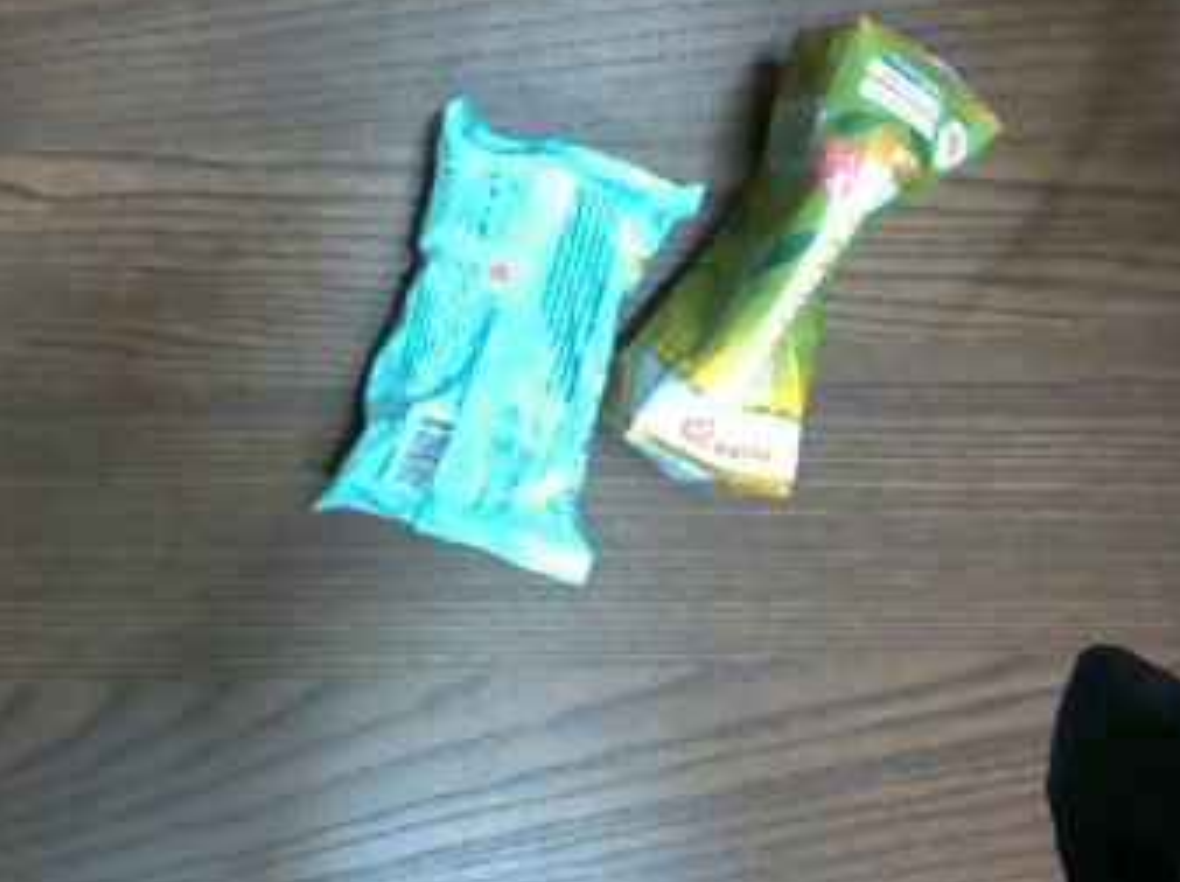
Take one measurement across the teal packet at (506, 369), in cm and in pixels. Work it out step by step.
Actual size ≈ 12.1 cm
Edges: (451, 541), (578, 148)
Size in pixels = √((578 - 451)² + (541 - 148)²) = 413 px
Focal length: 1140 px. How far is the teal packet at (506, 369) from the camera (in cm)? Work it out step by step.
Distance = focal length · actual size / size in pixels = 1140 · 12.1 / 413 = 33.4 cm
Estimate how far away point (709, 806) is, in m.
0.37
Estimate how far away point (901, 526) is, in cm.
36.8
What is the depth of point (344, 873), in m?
0.36
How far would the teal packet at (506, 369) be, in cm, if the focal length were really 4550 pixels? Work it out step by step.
Distance = focal length · actual size / size in pixels = 4550 · 12.1 / 413 = 133.3 cm
